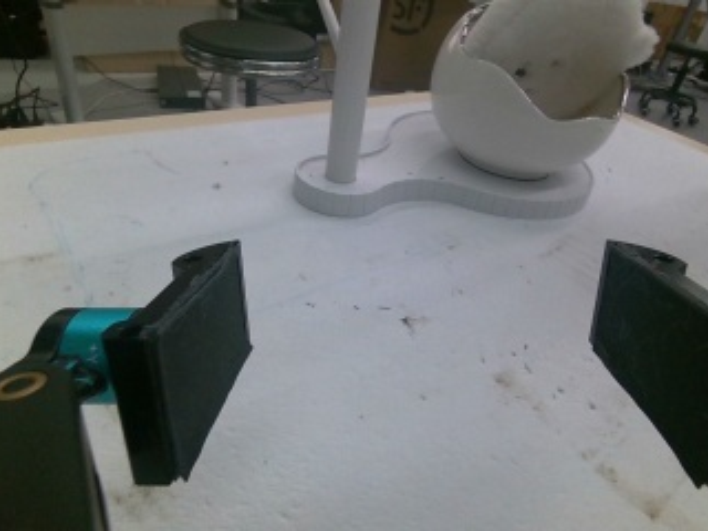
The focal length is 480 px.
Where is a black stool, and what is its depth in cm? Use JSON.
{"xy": [253, 49], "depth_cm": 102.1}
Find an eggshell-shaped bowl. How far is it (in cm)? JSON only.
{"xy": [521, 144], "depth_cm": 31.8}
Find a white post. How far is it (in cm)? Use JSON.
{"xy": [352, 71], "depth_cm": 27.0}
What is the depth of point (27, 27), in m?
2.073
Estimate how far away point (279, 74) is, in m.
1.051
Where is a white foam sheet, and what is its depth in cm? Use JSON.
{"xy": [428, 412], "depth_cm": 19.1}
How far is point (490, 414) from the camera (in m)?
0.195
